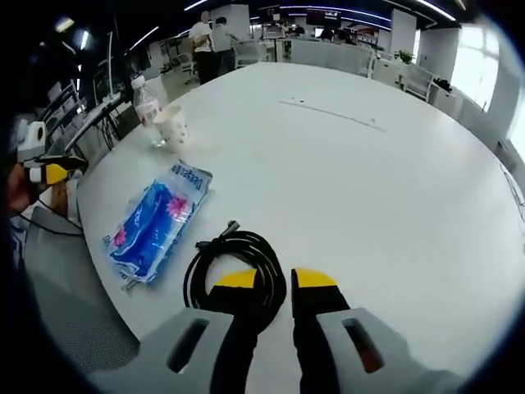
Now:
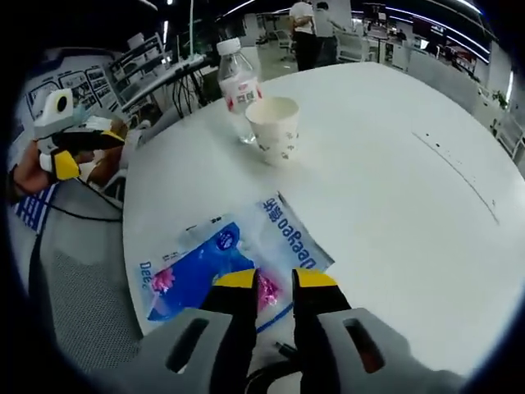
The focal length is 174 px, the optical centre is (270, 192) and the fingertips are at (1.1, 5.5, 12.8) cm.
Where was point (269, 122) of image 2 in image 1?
[165, 120]
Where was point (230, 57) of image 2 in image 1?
[139, 89]
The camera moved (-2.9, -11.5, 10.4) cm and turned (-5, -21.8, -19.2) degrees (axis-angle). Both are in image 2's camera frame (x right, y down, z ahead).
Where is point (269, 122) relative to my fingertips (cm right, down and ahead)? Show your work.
Same point in image 1: (165, 120)
Lens distortion: too large to triangulate
Depth by eye ≈ 17.5 cm
Right of the camera ≈ -0.1 cm
Down from the camera ≈ -7.4 cm
Offset = (right, down, depth) − fingertips = (-0.1, -7.4, 17.5) − (1.1, 5.5, 12.8) = (-1.2, -12.9, 4.7) cm
Would the fingertips close on that exact spot? no
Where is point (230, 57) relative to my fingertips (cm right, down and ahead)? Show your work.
Same point in image 1: (139, 89)
Lens distortion: too large to triangulate
Depth by eye ≈ 17.6 cm
Right of the camera ≈ -5.3 cm
Down from the camera ≈ -18.1 cm
Offset = (right, down, depth) − fingertips = (-5.3, -18.1, 17.6) − (1.1, 5.5, 12.8) = (-6.4, -23.6, 4.8) cm
Would the fingertips close on that exact spot? no
